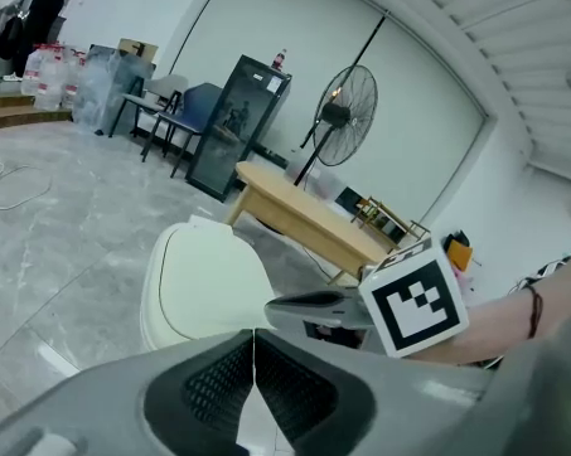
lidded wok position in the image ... not in this picture
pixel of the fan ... (344, 108)
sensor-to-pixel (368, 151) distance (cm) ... 200
